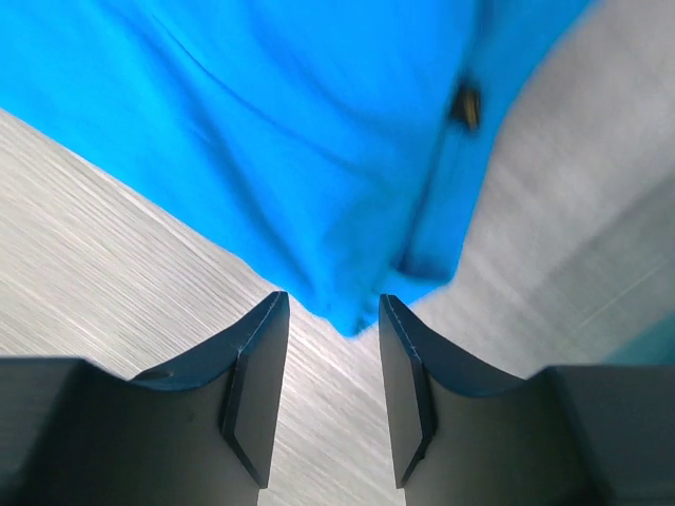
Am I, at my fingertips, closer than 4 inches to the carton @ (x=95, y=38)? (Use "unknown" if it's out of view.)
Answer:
unknown
